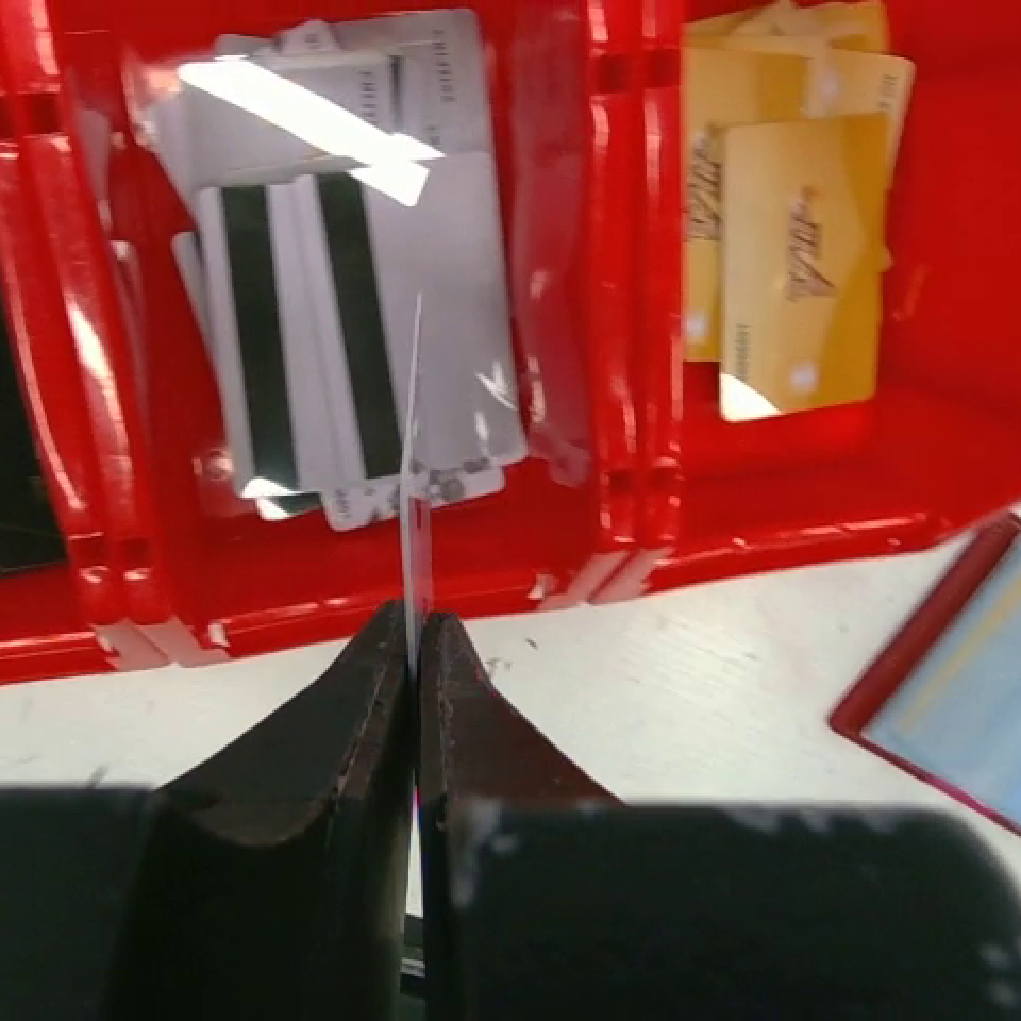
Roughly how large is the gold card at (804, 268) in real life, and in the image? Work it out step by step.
Actual size ≈ 8.4 cm
Edges: (803, 410), (806, 123)
Apparent size = √((806 − 803)² + (410 − 123)²) = 287 px
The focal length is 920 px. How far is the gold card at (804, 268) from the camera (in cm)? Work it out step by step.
Distance from the camera = focal length × actual size / apparent size = 920 × 8.4 / 287 = 26.9 cm
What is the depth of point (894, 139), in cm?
27.0
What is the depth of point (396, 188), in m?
0.246
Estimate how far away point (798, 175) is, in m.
0.266
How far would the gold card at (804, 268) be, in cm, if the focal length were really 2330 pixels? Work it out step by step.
Distance from the camera = focal length × actual size / apparent size = 2330 × 8.4 / 287 = 68.2 cm
